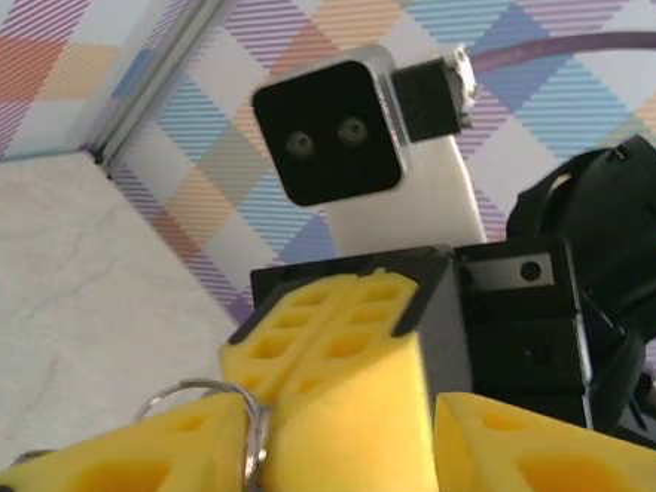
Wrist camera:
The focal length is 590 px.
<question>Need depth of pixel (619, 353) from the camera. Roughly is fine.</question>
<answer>Roughly 0.22 m</answer>
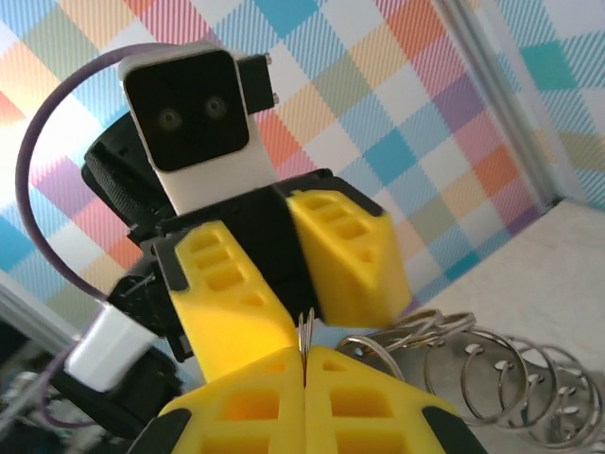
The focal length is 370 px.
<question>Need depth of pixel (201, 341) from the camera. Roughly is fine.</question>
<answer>Roughly 0.10 m</answer>
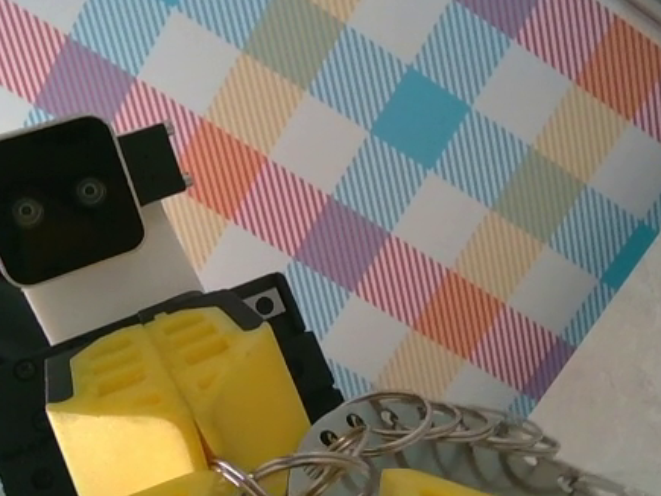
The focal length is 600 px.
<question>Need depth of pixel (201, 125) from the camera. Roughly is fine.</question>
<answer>Roughly 0.69 m</answer>
